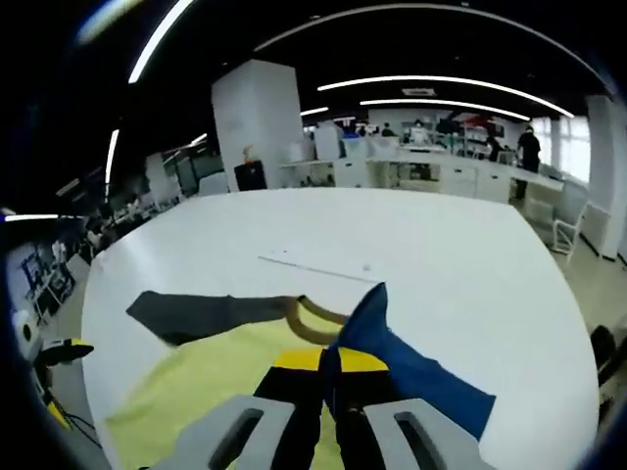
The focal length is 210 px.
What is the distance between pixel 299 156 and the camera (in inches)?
94.22

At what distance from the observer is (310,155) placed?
242.2 cm

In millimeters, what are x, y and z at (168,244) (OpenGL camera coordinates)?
(-635, 32, -672)

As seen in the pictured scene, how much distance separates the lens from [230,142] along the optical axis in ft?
8.464

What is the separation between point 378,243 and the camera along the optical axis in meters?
0.464

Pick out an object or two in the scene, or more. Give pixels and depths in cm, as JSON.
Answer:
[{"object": "collar", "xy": [313, 321], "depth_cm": 28.5}, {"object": "template marking", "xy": [313, 269], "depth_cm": 40.5}, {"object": "blue sleeve", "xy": [392, 352], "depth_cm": 22.1}]

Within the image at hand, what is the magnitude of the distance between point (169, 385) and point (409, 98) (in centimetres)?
660.7

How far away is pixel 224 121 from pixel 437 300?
11.323 ft

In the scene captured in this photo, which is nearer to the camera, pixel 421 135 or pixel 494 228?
pixel 494 228

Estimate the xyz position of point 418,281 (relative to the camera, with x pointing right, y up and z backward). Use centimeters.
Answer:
(16.2, -5.1, -33.2)

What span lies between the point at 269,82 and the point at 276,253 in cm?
313.8

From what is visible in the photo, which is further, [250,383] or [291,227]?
[291,227]

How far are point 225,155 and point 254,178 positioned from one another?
847 mm

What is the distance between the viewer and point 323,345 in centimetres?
24.7

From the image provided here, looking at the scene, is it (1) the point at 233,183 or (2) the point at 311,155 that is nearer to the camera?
(2) the point at 311,155

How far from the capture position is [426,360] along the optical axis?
0.662ft

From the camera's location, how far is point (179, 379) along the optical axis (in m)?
0.199

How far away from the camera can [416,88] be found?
3.982 m
